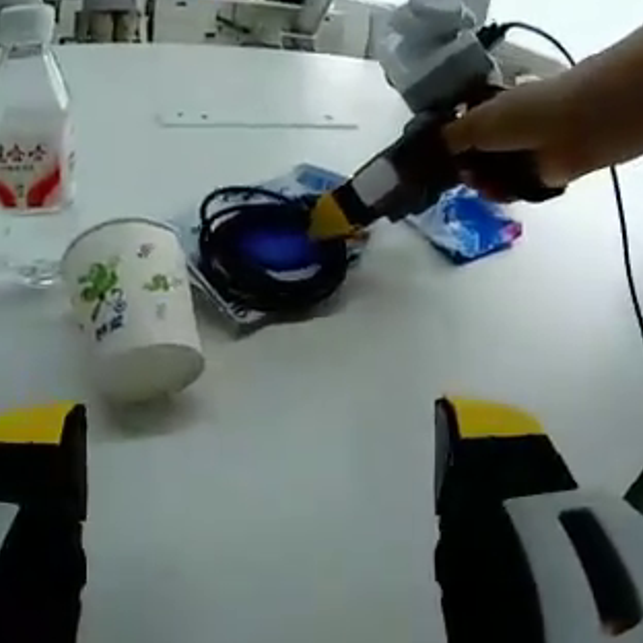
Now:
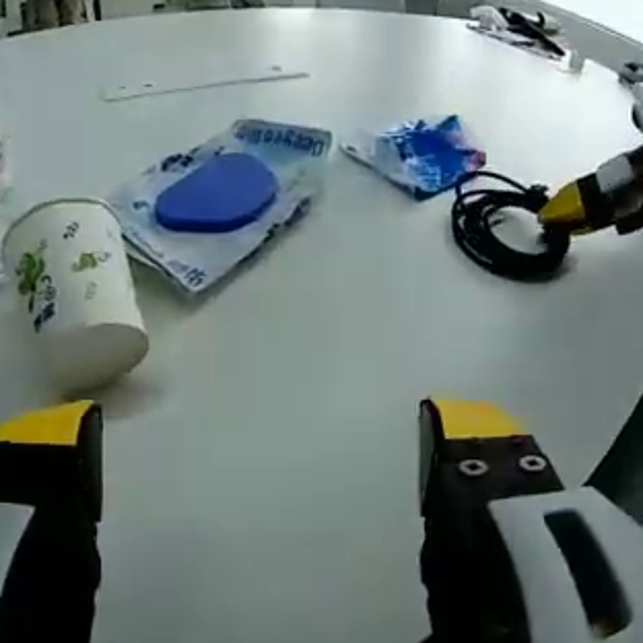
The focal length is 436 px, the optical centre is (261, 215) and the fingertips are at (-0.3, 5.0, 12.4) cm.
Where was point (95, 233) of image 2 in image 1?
[168, 258]
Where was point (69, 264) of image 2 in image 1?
[141, 282]
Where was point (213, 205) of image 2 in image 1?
[268, 243]
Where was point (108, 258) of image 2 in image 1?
[178, 283]
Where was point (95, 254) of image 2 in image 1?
[168, 278]
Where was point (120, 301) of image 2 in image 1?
[185, 325]
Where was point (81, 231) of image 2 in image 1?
[155, 253]
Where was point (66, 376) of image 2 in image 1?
[117, 387]
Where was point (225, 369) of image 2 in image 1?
[268, 401]
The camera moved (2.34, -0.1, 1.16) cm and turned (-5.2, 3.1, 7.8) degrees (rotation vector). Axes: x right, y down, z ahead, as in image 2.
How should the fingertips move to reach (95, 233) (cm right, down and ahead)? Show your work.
In image 1: (168, 258)
Lens distortion: too large to triangulate
Depth: about 20.7 cm
Right of the camera: about -8.3 cm
Down from the camera: about 0.9 cm
Offset = (right, down, depth) - fingertips = (-8.3, 0.9, 20.7) - (-0.3, 5.0, 12.4) = (-8.0, -4.1, 8.3) cm
Between the fingers? no
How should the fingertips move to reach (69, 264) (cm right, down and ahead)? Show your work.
In image 1: (141, 282)
Lens distortion: too large to triangulate
Depth: about 18.9 cm
Right of the camera: about -9.0 cm
Down from the camera: about 2.3 cm
Offset = (right, down, depth) - fingertips = (-9.0, 2.3, 18.9) - (-0.3, 5.0, 12.4) = (-8.7, -2.7, 6.5) cm
Between the fingers? no
